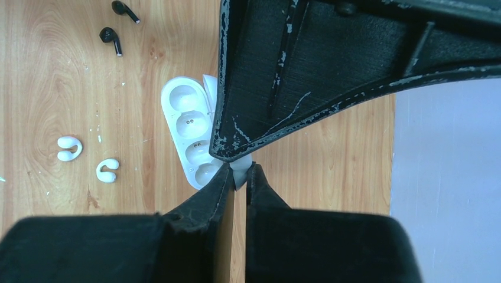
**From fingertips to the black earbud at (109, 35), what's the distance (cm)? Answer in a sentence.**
Distance is 24.8 centimetres.

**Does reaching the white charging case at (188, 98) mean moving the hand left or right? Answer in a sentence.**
I'd say left.

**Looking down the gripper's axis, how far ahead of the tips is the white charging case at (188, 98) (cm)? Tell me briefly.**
Around 1.5 centimetres to go.

